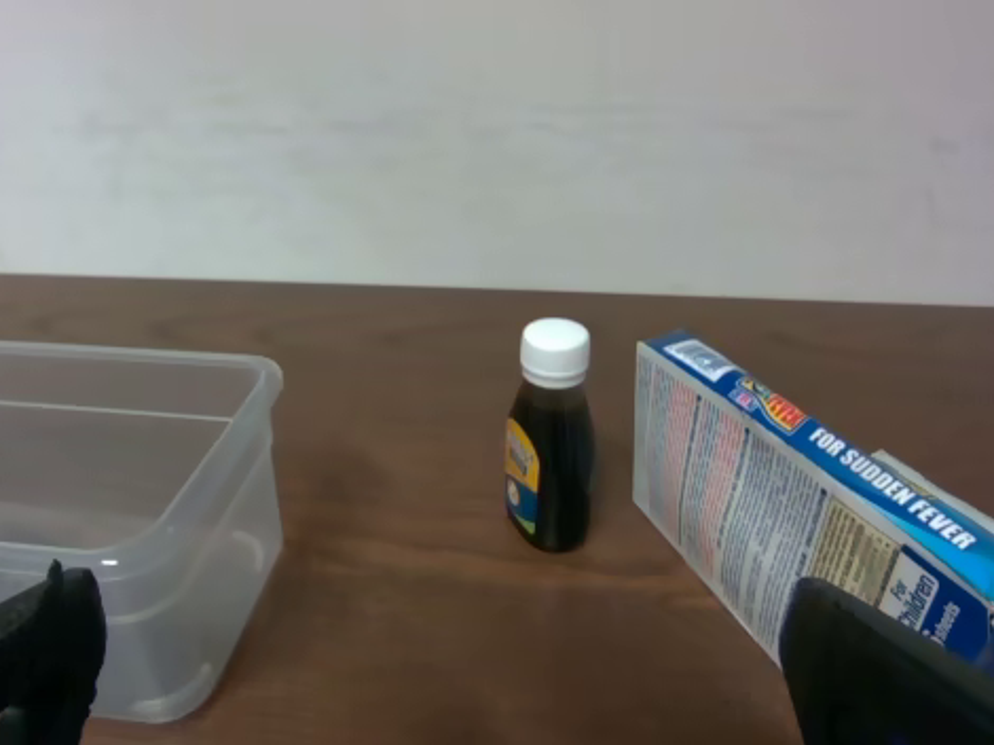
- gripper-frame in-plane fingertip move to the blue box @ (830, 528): right by 13 centimetres, then down by 7 centimetres
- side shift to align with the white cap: right by 5 centimetres
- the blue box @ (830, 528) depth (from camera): 23 centimetres
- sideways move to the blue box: right by 13 centimetres
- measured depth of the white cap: 29 centimetres
